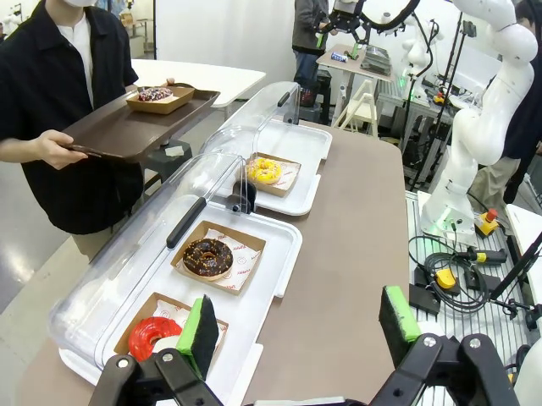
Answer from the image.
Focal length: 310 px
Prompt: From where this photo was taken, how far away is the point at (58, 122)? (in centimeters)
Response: 54.4 centimeters

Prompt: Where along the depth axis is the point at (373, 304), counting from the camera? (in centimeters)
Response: 54.8 centimeters

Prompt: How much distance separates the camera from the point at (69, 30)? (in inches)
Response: 19.2 inches

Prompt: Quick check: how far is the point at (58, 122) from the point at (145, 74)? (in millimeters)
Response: 1116 millimeters

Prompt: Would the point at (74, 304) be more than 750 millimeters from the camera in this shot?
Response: no

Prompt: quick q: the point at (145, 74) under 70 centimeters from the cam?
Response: no

